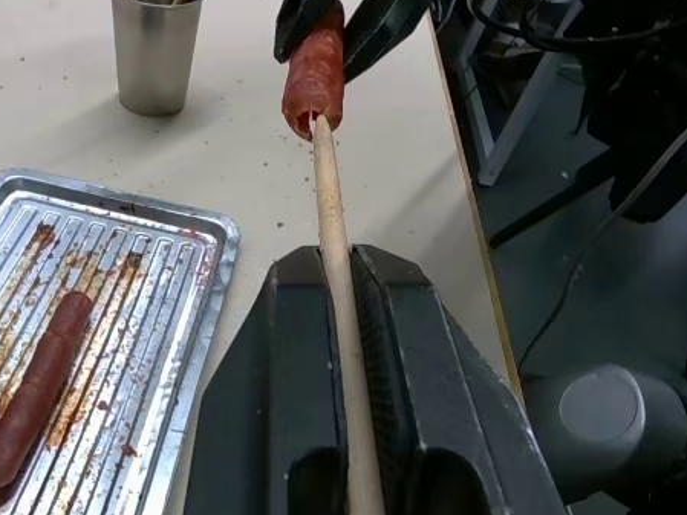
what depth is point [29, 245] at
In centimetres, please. It's 31.1 cm away.
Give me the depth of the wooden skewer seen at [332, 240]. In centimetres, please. Somewhere near 9.9 cm.
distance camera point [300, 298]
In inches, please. The depth is 3.0 in.
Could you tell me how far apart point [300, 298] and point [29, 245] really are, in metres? 0.286 m or so.
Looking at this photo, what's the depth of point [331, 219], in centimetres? About 10.4 cm.
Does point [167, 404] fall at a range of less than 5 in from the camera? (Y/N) N
